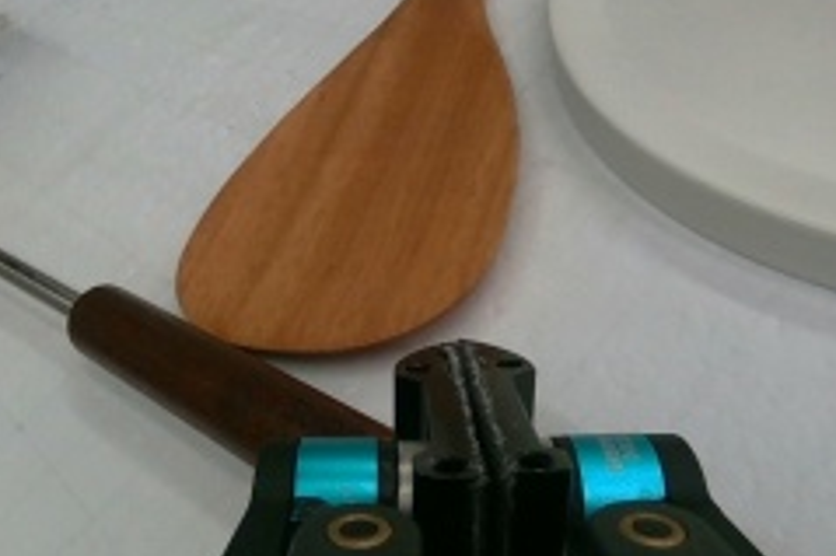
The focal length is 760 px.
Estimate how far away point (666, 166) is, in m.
0.139
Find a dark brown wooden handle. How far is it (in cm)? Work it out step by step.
Location: (211, 379)
Edges: (201, 427), (240, 353)
Size in pixels = √((240 - 201)² + (427 - 353)²) = 84 px
Actual size ≈ 1.5 cm
Distance = focal length · actual size / size in pixels = 760 · 1.5 / 84 = 13.6 cm
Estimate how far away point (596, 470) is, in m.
0.078
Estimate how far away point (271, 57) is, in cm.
23.3
